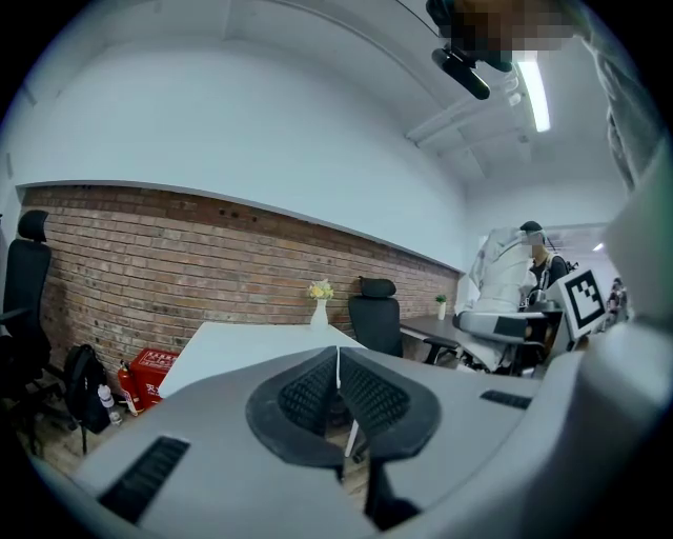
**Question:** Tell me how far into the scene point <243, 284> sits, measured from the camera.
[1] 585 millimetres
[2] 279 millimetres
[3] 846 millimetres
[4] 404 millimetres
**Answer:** [3]

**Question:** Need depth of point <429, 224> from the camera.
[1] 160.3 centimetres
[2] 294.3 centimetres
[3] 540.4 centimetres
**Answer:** [1]

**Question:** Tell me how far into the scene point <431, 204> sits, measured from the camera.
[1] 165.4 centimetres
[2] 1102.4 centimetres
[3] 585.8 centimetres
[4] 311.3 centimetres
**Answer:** [1]

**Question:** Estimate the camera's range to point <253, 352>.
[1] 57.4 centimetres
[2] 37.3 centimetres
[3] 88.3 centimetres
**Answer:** [1]

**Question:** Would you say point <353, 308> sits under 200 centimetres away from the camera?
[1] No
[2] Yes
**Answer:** [2]

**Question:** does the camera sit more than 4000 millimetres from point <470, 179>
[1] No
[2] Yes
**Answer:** [1]

